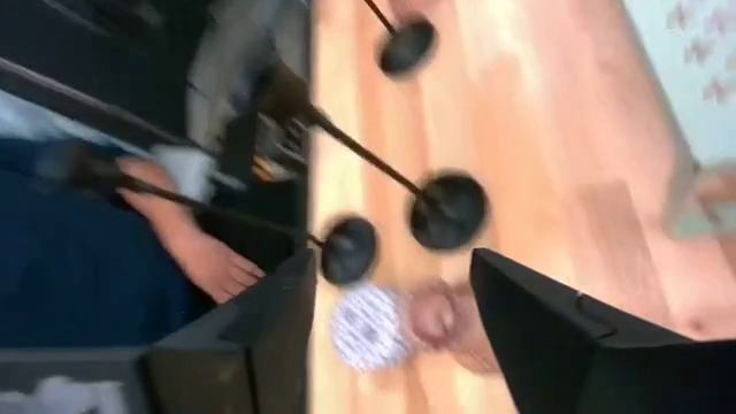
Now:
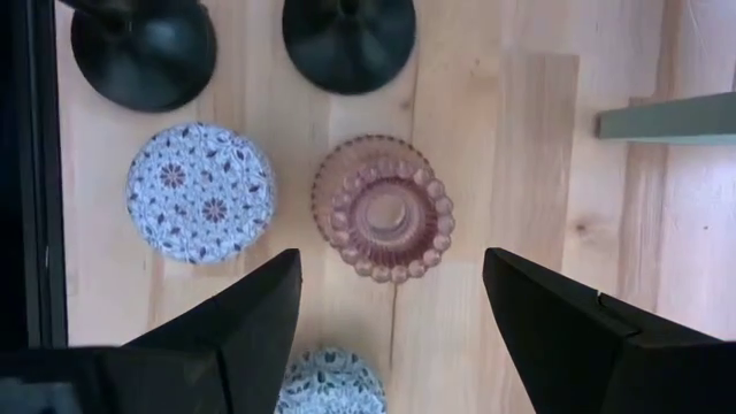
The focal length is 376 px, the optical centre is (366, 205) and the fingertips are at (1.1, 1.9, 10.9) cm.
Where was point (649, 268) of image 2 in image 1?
out of view
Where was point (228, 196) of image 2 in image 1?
[377, 325]
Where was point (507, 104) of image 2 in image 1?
[573, 231]
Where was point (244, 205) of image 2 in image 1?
[385, 330]
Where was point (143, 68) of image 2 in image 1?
[339, 261]
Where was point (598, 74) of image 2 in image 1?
[651, 187]
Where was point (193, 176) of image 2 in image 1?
[360, 316]
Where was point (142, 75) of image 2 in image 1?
[339, 265]
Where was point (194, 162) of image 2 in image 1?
[361, 308]
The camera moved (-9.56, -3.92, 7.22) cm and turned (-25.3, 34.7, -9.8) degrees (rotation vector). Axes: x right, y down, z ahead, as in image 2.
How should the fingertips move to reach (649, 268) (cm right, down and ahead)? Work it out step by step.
Match in image 1: out of view, so can't triangulate
Depth ≈ 21.1 cm
Right of the camera ≈ 16.1 cm
Down from the camera ≈ 3.6 cm
Offset = (right, down, depth) - fingertips = (16.1, 3.6, 21.1) - (1.1, 1.9, 10.9) = (15.0, 1.7, 10.2) cm
If I closed now, would that point be between the fingertips? no
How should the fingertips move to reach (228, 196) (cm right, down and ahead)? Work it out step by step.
Match in image 1: (377, 325)
Lens distortion: small
Corrected for the turn = (377, 325) rotated by (25.3, -34.7, 9.8) degrees = (114, 134)
Shift in x = 114 - 228 = -114 px
Pixels from centre = 114 - 366 = -252 px
Depth = (focal length × move right - pixels from centre × move ahead) / shift = (376 × (-9.56) - (-252) × 7.22) / (-114) = (-3594.56 - (-1819.44)) / (-114) = -1775.12 / (-114) = 15.6 cm
Right of the camera = (x - centre x) × depth / focal length = (228 - 366) × 15.6 / 376 = -5.7 cm
Down from the camera = (y - centre y) × depth / focal length = (196 - 205) × 15.6 / 376 = -0.4 cm
Offset = (right, down, depth) - fingertips = (-5.7, -0.4, 15.6) - (1.1, 1.9, 10.9) = (-6.8, -2.3, 4.7) cm
If I closed now, would that point be between the fingertips? no
